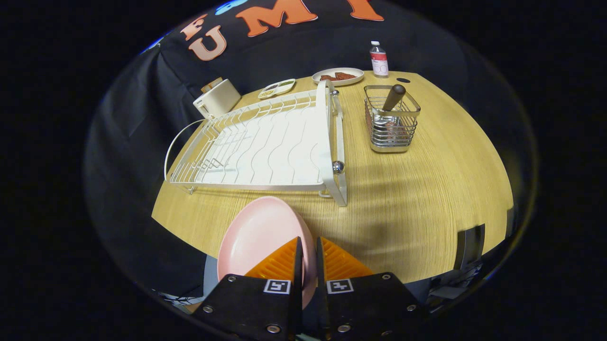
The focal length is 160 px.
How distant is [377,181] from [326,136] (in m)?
0.12

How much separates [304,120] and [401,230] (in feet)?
0.97

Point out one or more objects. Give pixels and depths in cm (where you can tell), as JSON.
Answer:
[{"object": "small bottle", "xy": [379, 59]}, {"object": "wooden table", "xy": [427, 213], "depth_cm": 15.8}, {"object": "wire basket", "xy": [390, 124]}, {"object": "pink plate", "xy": [258, 235], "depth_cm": 20.1}, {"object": "dark-handled spoon", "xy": [393, 99], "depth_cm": 11.3}, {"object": "white toaster-like box", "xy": [217, 99], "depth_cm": 45.3}]

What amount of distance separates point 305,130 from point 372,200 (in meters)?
0.20

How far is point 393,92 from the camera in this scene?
0.325 feet

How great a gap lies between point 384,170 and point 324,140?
127 mm

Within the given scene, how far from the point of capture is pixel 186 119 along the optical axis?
27.57 inches

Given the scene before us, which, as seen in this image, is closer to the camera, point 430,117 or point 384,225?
point 384,225

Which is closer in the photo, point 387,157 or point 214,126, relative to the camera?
point 387,157

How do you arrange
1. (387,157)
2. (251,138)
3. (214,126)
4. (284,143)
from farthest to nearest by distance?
(214,126) > (251,138) > (284,143) > (387,157)

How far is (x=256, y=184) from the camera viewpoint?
0.19 meters

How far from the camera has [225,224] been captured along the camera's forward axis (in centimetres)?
24.6

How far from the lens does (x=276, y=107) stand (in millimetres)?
382

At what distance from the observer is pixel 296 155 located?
10.60 inches

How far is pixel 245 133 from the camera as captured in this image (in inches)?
14.26

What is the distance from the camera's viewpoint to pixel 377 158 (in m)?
0.22

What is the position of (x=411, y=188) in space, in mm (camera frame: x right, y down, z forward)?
(144, 18, 182)

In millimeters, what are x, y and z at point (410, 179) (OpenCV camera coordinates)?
(147, 4, 189)
